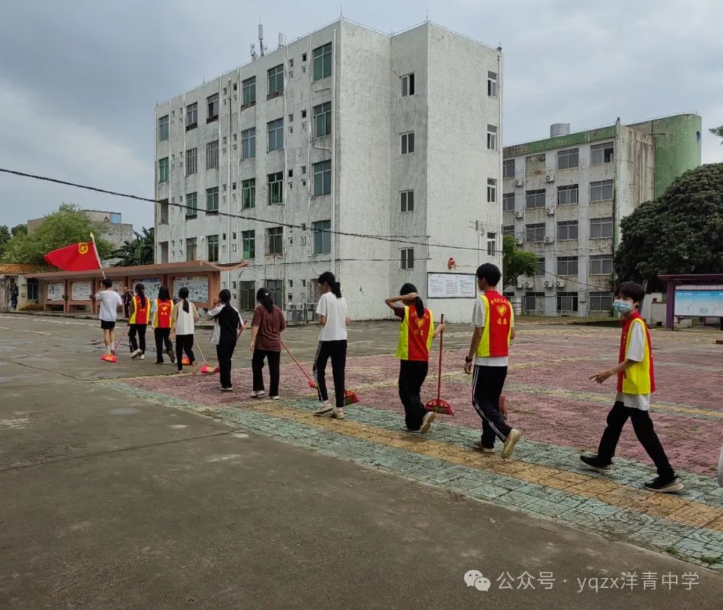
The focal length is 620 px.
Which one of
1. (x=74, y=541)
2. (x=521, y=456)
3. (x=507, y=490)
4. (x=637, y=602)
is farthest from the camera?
(x=521, y=456)

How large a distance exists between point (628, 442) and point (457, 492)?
267 cm

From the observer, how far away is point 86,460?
543cm

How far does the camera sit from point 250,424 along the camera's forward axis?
7.10 metres

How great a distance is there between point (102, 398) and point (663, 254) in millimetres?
32925

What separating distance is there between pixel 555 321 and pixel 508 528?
3566 centimetres

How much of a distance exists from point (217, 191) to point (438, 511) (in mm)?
40686

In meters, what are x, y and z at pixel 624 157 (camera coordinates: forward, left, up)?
(44.53, -18.75, 10.51)

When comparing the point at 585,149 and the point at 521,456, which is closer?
the point at 521,456

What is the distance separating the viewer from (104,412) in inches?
301

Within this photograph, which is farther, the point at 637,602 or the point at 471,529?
the point at 471,529

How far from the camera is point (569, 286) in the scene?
4750 cm

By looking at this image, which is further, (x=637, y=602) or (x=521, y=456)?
(x=521, y=456)

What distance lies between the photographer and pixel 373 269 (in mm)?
35469

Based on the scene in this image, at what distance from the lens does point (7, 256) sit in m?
60.1

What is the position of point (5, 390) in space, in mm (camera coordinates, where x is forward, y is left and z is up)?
(9188, 5248, -1261)

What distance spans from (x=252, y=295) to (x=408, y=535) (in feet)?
122

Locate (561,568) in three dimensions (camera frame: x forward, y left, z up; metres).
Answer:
(3.39, -1.09, -1.43)

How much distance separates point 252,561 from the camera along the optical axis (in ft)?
11.2

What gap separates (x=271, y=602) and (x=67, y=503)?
6.86 ft

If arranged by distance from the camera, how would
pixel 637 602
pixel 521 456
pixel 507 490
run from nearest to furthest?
pixel 637 602 < pixel 507 490 < pixel 521 456

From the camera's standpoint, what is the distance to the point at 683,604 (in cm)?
302

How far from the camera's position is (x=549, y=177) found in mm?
47938
